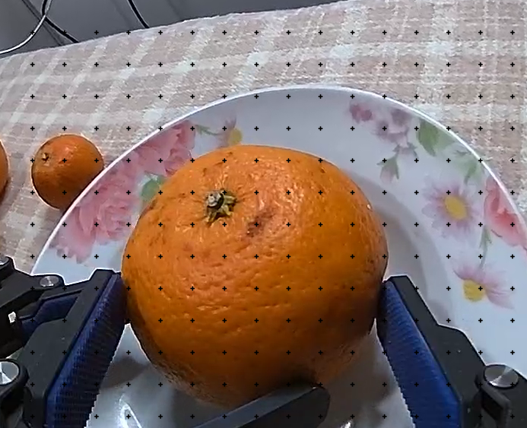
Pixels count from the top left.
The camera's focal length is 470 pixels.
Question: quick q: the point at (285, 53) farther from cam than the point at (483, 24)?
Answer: yes

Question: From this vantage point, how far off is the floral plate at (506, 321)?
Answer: 102mm

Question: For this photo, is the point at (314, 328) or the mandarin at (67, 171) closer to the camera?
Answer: the point at (314, 328)

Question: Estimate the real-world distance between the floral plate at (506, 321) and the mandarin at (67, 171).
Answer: 195mm

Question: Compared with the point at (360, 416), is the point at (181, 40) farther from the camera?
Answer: yes

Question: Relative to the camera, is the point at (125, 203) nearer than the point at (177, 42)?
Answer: yes

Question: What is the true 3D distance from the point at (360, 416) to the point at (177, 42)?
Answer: 240mm

